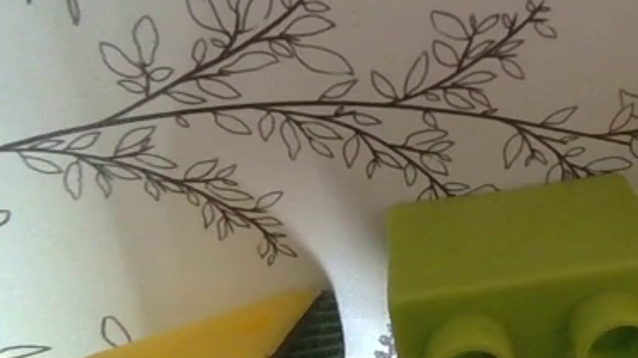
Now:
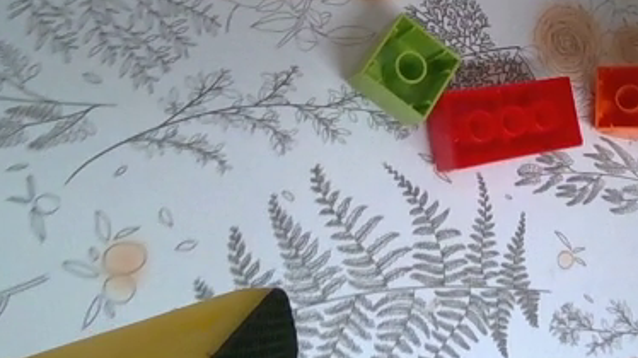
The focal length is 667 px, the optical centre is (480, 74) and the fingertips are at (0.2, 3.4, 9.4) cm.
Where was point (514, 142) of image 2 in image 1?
out of view
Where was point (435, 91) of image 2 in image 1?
out of view
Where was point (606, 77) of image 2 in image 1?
out of view
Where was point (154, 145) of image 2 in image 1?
[85, 169]
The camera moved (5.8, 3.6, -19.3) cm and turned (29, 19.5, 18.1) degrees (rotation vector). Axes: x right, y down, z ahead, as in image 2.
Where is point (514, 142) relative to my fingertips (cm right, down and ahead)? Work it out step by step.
Match in image 1: out of view, so can't triangulate
Estimated depth ≈ 28.0 cm
Right of the camera = (x - centre x) · depth / focal length = (514 - 480) · 28.0 / 667 = 1.4 cm
Down from the camera = (y - centre y) · depth / focal length = (142 - 74) · 28.0 / 667 = 2.9 cm
Offset = (right, down, depth) - fingertips = (1.4, 2.9, 28.0) - (0.2, 3.4, 9.4) = (1.2, -0.5, 18.6) cm
Is that point where the fingertips would close? no
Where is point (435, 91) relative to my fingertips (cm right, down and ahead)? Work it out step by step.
Match in image 1: out of view, so can't triangulate
Estimated depth ≈ 26.5 cm
Right of the camera = (x - centre x) · depth / focal length = (435 - 480) · 26.5 / 667 = -1.8 cm
Down from the camera = (y - centre y) · depth / focal length = (91 - 74) · 26.5 / 667 = 0.7 cm
Offset = (right, down, depth) - fingertips = (-1.8, 0.7, 26.5) - (0.2, 3.4, 9.4) = (-2.0, -2.7, 17.1) cm
Is that point where the fingertips would close? no
